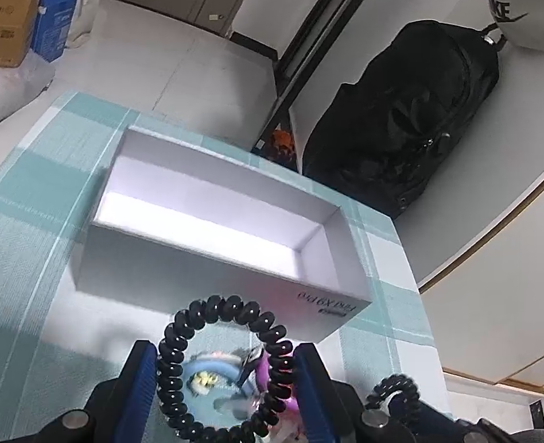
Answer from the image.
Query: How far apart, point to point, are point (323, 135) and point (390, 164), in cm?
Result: ~17.4 cm
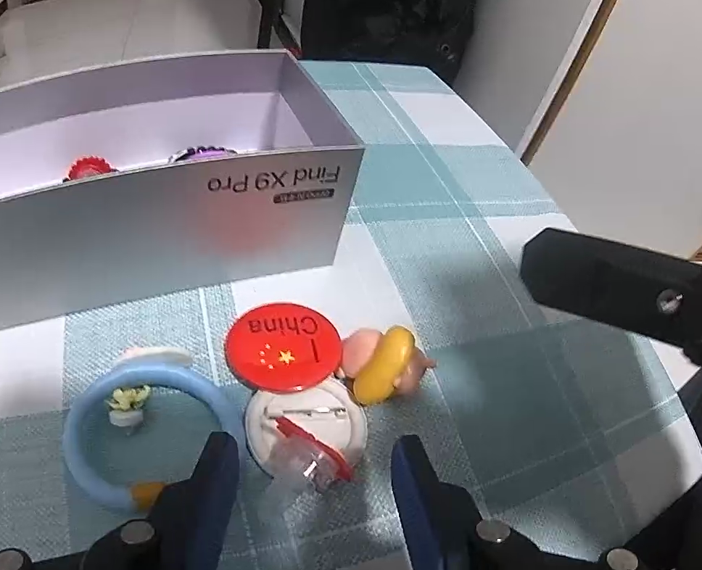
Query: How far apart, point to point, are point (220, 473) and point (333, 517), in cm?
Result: ~5.5 cm
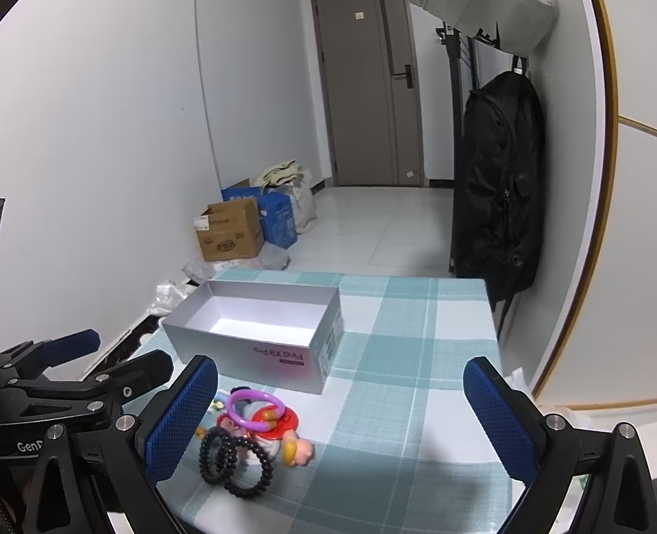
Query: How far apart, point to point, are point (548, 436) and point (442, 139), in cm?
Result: ~250.6 cm
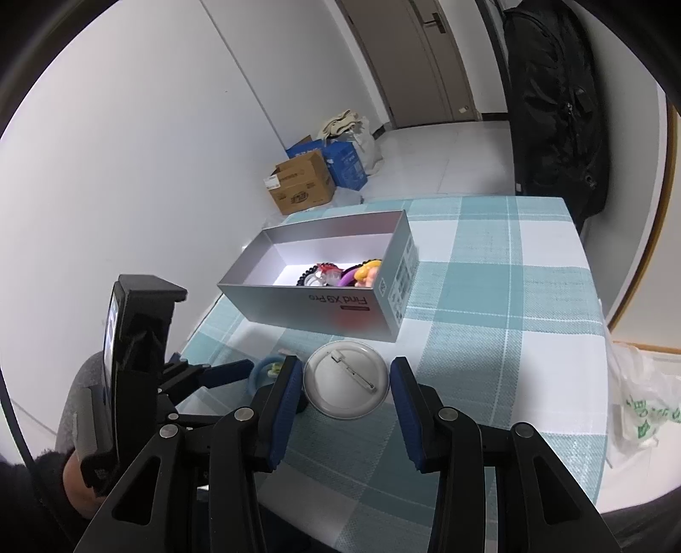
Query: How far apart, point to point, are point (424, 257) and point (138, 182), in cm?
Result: ~101.6 cm
